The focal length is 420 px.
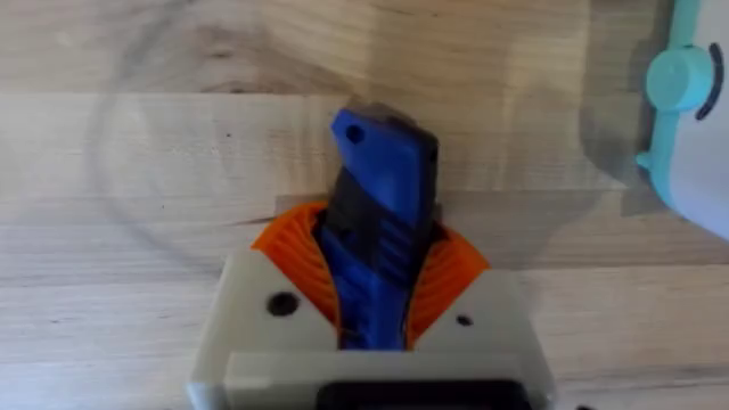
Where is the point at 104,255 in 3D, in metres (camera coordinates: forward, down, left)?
(0.197, 0.027, 0.126)

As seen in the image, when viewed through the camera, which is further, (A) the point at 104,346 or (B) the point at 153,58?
(A) the point at 104,346

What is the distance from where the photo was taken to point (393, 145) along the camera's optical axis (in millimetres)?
171

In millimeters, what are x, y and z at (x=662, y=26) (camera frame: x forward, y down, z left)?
(180, -75, -127)

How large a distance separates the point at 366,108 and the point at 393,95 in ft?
0.043

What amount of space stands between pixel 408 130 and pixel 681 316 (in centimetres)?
20.6

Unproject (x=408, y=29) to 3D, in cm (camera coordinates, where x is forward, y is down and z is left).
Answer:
(17.1, -7.0, -1.6)

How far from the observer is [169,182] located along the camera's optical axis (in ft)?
0.613

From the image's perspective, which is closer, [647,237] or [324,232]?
[324,232]

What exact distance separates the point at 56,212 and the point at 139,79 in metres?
0.075

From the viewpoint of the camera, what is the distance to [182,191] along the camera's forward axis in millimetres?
189

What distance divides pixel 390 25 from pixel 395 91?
0.087ft

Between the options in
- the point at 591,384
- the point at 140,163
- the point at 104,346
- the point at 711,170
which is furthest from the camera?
the point at 591,384

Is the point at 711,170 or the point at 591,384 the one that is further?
the point at 591,384

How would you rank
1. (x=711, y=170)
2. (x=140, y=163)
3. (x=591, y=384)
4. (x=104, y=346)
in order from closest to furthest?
(x=711, y=170), (x=140, y=163), (x=104, y=346), (x=591, y=384)

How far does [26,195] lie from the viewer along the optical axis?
0.601ft

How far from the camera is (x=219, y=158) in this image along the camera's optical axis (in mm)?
185

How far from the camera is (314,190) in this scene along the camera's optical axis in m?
0.194

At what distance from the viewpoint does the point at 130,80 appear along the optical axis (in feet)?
0.555

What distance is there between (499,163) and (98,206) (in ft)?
0.608

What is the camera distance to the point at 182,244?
199 millimetres

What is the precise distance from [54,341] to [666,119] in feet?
1.008

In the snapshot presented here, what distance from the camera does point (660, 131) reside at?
0.180 meters
